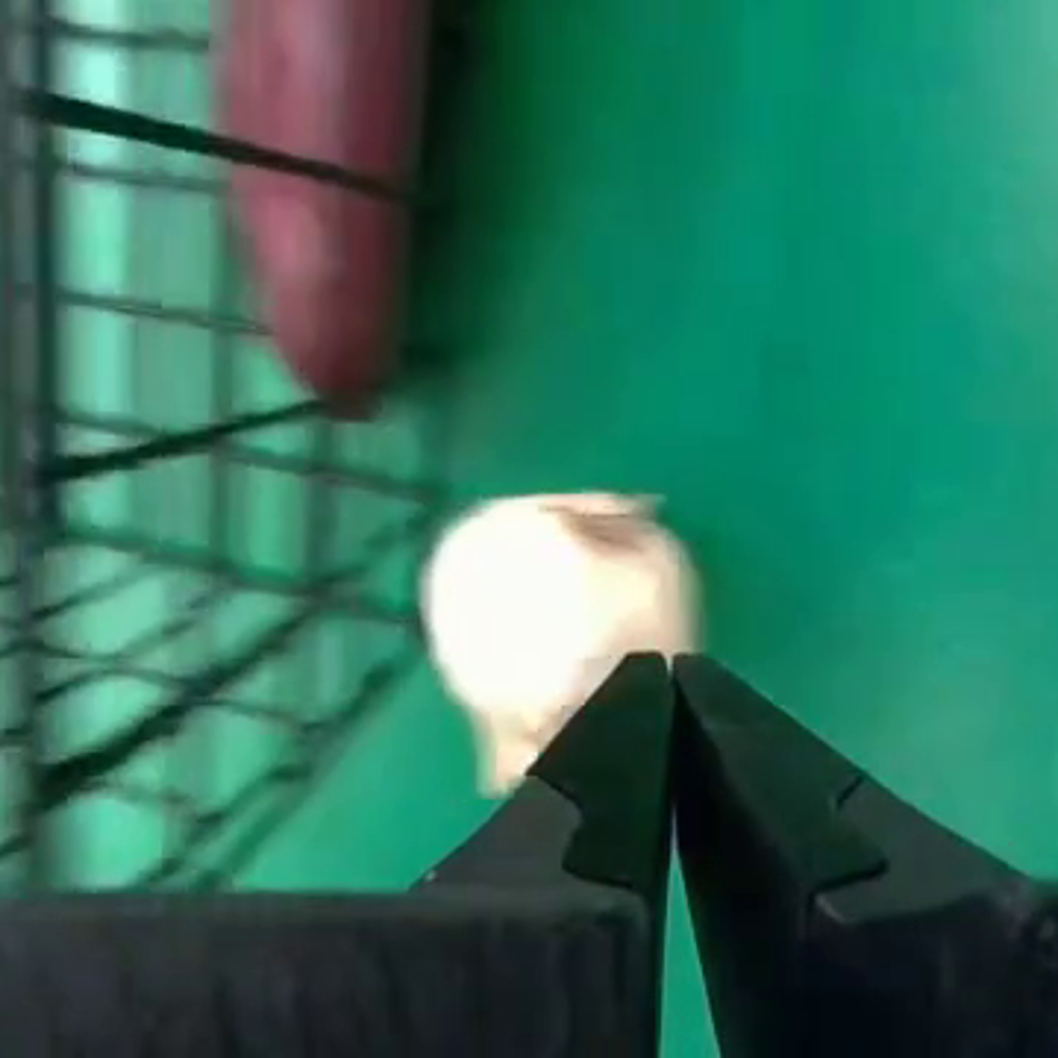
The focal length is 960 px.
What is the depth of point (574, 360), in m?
0.175
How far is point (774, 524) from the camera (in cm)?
16.9
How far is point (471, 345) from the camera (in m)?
0.181
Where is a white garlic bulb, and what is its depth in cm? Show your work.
Pixel: (556, 577)
Edges: (440, 669), (693, 574)
Apparent size = sqrt((693 - 440)^2 + (669 - 574)^2) = 270 px
Real size: about 4.4 cm
Depth = focal length * real size / apparent size = 960 * 4.4 / 270 = 15.6 cm
